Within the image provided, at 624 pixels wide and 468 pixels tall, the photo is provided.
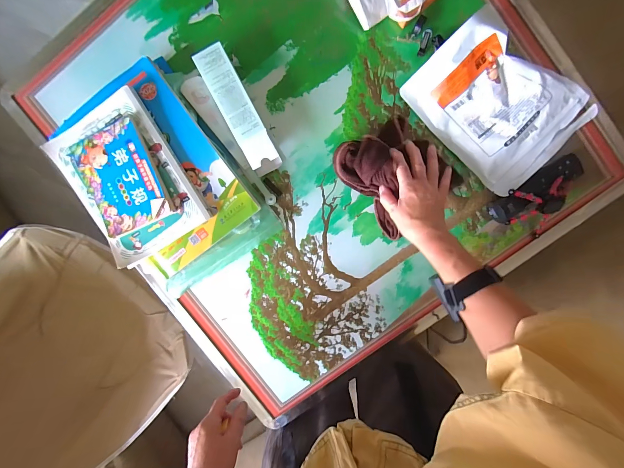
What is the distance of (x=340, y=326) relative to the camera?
51.3 cm

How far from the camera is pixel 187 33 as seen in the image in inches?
18.68

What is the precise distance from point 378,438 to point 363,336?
0.17 m

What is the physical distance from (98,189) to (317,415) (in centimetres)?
53.6

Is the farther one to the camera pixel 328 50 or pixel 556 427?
pixel 328 50

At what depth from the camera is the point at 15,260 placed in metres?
0.79

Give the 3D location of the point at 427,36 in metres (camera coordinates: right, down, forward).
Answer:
(0.181, -0.310, 0.445)

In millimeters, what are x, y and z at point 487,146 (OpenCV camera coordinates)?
(276, -138, 447)

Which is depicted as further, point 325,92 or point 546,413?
point 325,92

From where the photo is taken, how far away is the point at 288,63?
472mm

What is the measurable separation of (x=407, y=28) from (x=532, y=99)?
0.22m

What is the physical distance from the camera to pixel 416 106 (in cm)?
46.1

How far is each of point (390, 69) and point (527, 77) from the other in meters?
0.19

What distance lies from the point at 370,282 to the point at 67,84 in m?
0.63

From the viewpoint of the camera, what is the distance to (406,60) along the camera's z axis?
1.516ft

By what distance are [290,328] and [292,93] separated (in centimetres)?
41.0

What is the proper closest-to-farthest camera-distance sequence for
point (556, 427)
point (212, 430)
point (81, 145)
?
point (556, 427), point (212, 430), point (81, 145)

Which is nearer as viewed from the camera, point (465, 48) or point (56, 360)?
point (465, 48)

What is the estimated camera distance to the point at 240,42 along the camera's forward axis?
1.552 ft

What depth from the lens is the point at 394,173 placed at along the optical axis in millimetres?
431

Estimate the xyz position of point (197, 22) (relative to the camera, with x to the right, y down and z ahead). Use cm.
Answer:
(-18.9, -35.0, 47.1)

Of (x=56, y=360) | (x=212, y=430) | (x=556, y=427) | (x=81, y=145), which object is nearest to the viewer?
(x=556, y=427)

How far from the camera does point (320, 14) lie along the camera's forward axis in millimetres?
461
